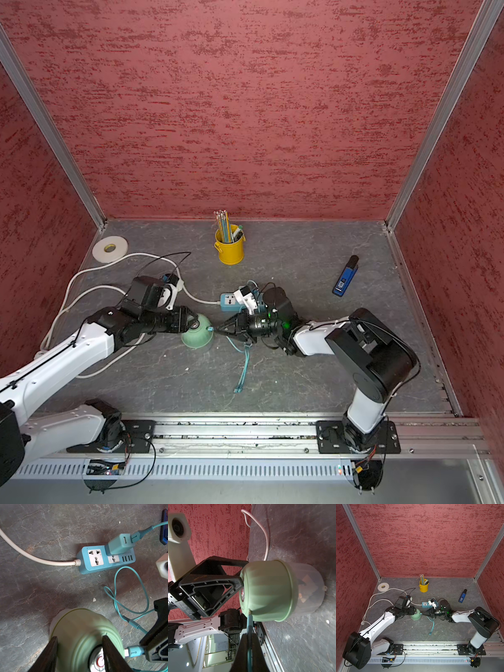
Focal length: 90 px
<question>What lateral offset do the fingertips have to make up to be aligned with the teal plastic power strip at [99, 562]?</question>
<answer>4.3 centimetres right</answer>
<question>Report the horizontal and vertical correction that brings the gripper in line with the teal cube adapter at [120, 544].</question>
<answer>7.6 centimetres right, 7.5 centimetres up</answer>
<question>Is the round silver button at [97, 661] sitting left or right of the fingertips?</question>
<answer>Right</answer>
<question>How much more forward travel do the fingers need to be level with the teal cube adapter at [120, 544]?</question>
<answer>About 13.3 centimetres</answer>
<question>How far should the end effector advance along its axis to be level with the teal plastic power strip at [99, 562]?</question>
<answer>About 14.6 centimetres</answer>
